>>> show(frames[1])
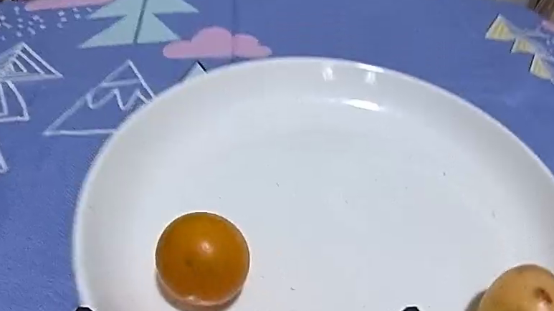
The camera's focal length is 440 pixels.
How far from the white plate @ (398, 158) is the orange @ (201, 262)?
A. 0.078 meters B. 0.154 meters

B.

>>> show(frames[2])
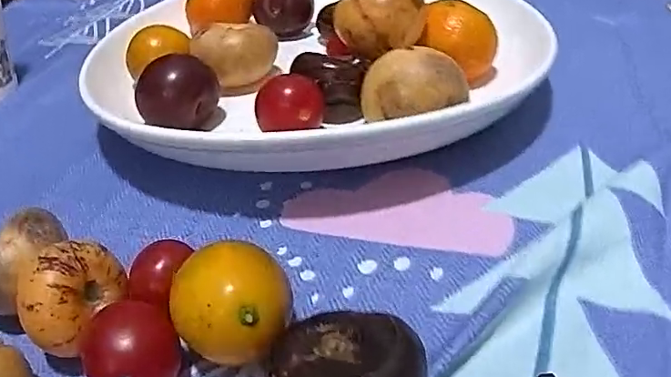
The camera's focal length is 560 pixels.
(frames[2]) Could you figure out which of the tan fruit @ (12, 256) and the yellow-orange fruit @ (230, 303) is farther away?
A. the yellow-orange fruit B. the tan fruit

B.

